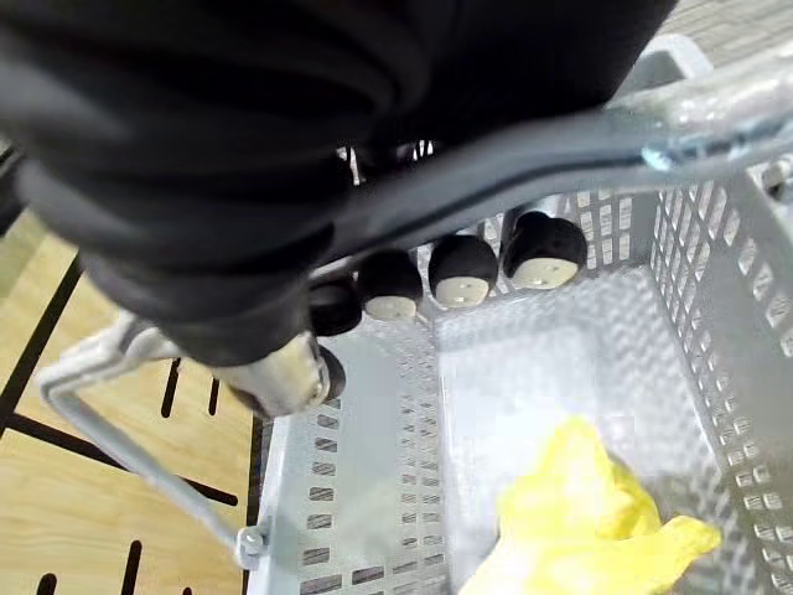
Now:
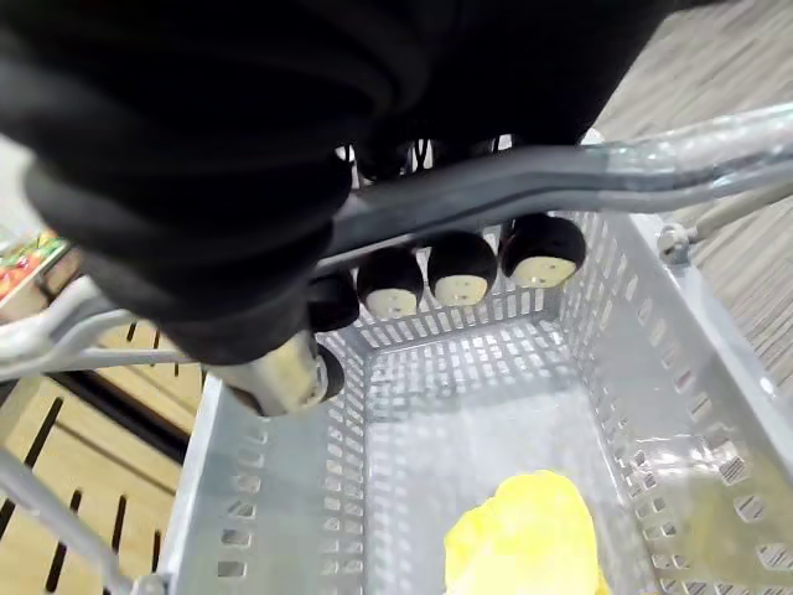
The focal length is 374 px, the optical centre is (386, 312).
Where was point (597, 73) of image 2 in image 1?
on the gripper
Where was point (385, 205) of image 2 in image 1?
moved
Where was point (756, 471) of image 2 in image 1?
out of view
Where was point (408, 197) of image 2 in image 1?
moved
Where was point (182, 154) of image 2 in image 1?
on the gripper
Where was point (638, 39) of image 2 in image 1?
on the gripper
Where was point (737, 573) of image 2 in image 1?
out of view
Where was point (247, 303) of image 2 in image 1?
on the gripper
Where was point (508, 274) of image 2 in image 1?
on the gripper
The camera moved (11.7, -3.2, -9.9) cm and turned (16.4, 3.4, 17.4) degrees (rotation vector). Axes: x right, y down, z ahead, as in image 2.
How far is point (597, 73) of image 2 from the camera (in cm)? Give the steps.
In image 1: it moves with the camera, so can't triangulate
Depth by eye ≈ 6.5 cm
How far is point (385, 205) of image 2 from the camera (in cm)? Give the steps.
In image 1: it moved, so can't triangulate
Depth by eye ≈ 8.6 cm
